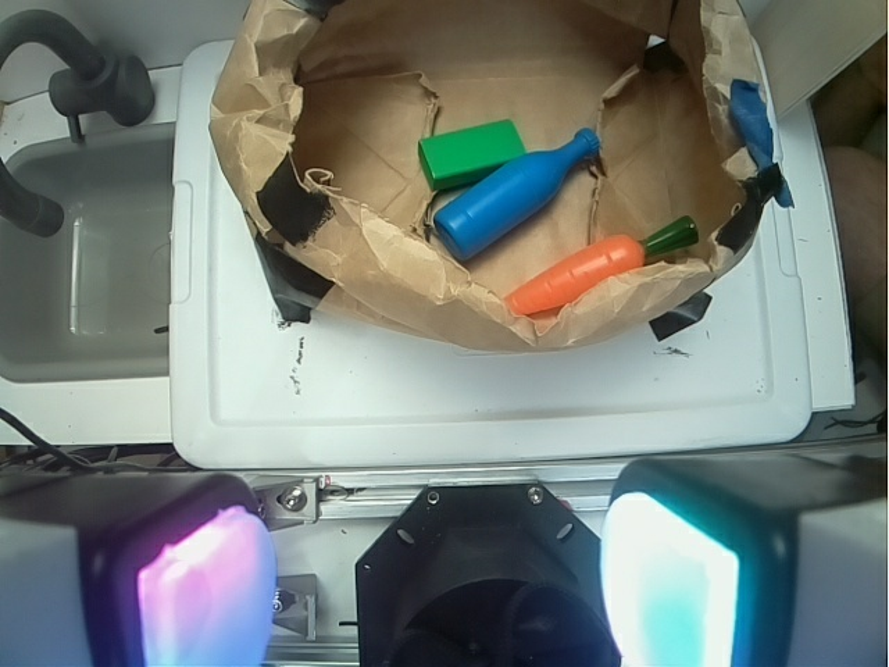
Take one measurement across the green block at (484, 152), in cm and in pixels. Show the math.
True span ≈ 6.4 cm
Endpoints: (423, 168), (523, 143)
Span in the image = √((523 - 423)² + (168 - 143)²) = 103 px
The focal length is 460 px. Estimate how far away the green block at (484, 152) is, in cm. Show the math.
Distance from the camera = focal length × true span / span in the image = 460 × 6.4 / 103 = 28.6 cm
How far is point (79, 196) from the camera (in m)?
0.371
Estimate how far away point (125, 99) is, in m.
0.308
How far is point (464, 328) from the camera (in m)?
0.176
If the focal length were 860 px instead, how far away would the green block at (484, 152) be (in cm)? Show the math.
Distance from the camera = focal length × true span / span in the image = 860 × 6.4 / 103 = 53.4 cm
